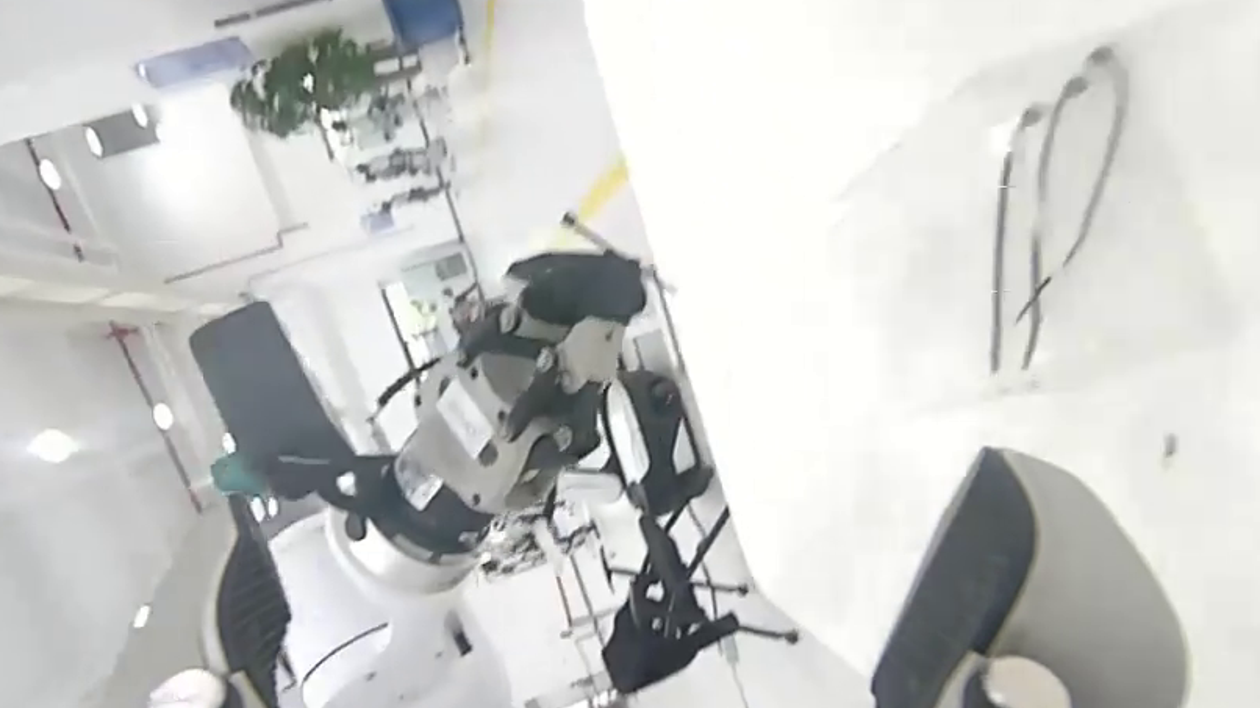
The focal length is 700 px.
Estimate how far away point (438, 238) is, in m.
6.401
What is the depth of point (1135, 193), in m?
0.196
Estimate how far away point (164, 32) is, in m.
4.559
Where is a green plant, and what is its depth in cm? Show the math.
Position in the image: (310, 74)
Edge pixels: (238, 115), (370, 50)
Apparent size = sqrt((370 - 238)^2 + (115 - 50)^2) = 147 px
Actual size ≈ 111.9 cm
Depth = focal length * actual size / apparent size = 700 * 111.9 / 147 = 532.9 cm
